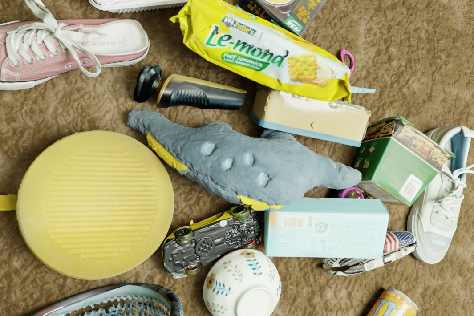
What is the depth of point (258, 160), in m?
0.516
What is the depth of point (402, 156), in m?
0.600
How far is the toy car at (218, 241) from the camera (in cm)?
58.3
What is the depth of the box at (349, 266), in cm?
65.1
